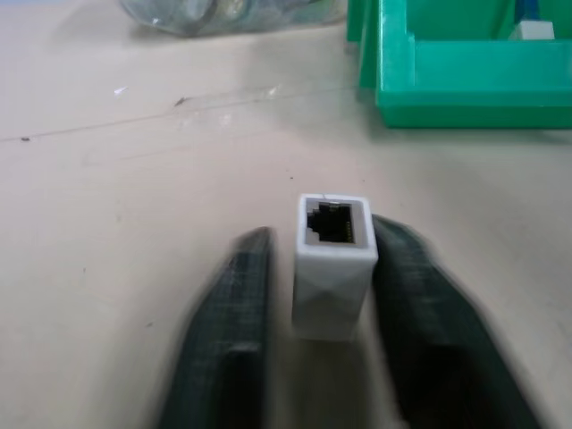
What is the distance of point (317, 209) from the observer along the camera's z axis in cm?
9.3

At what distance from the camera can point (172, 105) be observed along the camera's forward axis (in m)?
0.205

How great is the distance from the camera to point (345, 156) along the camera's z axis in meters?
0.161

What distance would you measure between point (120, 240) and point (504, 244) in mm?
135

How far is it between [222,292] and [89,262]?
77mm

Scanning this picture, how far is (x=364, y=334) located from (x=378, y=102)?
4.09 inches

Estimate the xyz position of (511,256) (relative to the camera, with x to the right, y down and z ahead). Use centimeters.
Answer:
(7.4, 1.3, 11.5)

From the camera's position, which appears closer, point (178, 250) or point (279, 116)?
point (178, 250)

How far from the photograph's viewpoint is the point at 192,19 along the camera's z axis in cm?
25.8

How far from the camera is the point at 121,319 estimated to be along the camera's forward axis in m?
0.106

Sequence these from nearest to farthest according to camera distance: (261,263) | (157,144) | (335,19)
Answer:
(261,263), (157,144), (335,19)

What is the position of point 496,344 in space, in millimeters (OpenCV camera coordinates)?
(38, 23, 63)

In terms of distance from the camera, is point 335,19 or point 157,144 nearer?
point 157,144

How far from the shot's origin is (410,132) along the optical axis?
17.0 cm

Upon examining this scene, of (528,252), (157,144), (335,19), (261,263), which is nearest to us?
(261,263)

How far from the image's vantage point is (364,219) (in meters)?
0.088

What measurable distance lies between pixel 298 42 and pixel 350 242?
22.2 cm

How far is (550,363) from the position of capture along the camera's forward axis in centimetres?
8.9

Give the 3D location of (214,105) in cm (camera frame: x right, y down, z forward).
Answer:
(-4.1, -6.3, 20.1)

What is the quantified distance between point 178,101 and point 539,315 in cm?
19.8

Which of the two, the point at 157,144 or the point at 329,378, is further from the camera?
the point at 157,144

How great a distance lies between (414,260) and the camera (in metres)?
0.073

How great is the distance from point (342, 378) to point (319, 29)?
0.873 feet
